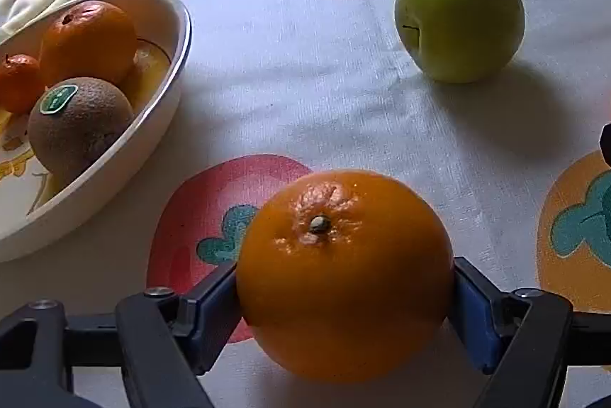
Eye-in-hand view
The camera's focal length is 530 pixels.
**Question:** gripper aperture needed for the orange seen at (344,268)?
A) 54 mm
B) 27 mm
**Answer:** A) 54 mm

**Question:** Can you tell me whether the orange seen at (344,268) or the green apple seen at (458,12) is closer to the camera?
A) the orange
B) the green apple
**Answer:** A) the orange

